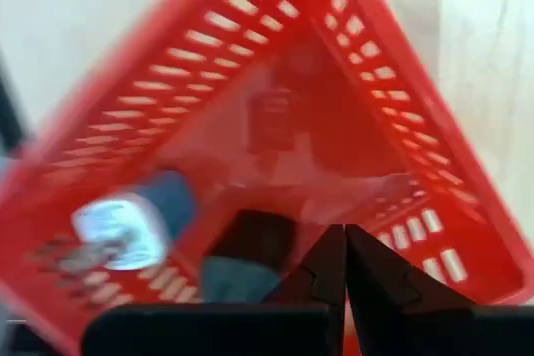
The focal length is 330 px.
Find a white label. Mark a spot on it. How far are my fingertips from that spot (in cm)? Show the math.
Where the fingertips would meet: pixel (342, 237), depth: about 10.9 cm
White label: pixel (113, 218), depth: about 12.2 cm
Ahead = object depth - fingertip depth = 12.2 - 10.9 = 1.3 cm
Right of the fingertips: about -8.5 cm
Down from the fingertips: about -0.5 cm
Distance = sqrt(ahead^2 + right^2 + down^2) = sqrt(1.3^2 + (-8.5)^2 + (-0.5)^2) = 8.6 cm
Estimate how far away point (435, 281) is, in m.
0.07
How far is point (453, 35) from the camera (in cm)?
11.7
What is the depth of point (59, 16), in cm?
13.4
